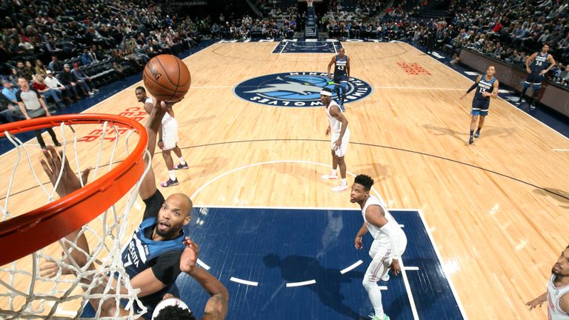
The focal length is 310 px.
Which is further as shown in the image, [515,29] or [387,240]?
[515,29]

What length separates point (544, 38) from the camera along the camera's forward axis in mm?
12867

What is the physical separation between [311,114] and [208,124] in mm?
2895

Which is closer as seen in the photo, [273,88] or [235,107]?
[235,107]

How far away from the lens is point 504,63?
11.7m

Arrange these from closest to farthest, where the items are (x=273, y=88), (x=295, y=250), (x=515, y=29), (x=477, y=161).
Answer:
(x=295, y=250), (x=477, y=161), (x=273, y=88), (x=515, y=29)

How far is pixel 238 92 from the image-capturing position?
11.1 metres

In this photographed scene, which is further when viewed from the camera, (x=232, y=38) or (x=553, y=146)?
(x=232, y=38)

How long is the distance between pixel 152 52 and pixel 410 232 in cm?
1550

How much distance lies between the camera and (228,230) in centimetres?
464

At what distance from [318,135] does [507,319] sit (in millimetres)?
5113

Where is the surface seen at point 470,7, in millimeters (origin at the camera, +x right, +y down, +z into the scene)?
(13860, -11370, 23312)

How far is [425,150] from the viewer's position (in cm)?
691

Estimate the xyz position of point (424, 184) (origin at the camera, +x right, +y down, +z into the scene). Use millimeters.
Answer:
(2564, 442, 5730)

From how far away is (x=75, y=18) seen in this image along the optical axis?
15875 millimetres

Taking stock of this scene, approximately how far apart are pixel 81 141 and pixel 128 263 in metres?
6.56

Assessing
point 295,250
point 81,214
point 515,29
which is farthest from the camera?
point 515,29

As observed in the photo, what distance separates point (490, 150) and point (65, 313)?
7988 mm

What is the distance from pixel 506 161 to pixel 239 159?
219 inches

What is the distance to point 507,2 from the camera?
772 inches

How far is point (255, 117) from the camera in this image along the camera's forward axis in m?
8.88

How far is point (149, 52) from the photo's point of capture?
612 inches

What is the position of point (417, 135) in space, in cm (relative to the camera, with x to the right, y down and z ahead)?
(326, -61, 765)
